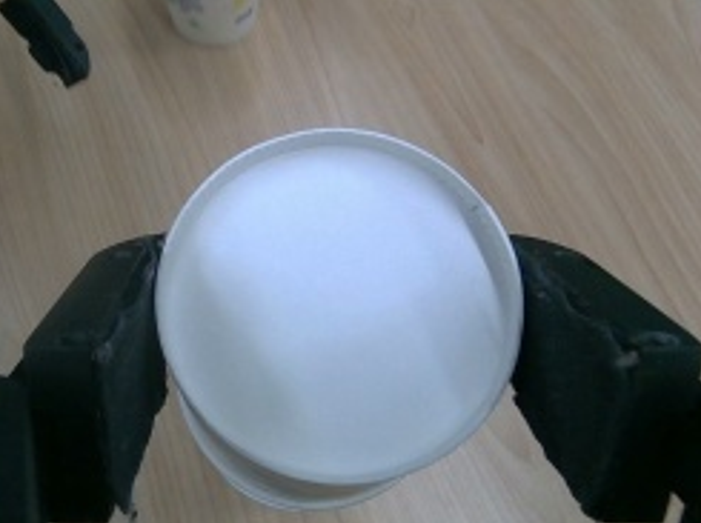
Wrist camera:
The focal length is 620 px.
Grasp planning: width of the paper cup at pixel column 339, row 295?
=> roughly 0.051 meters
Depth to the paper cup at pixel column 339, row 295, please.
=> roughly 0.091 meters
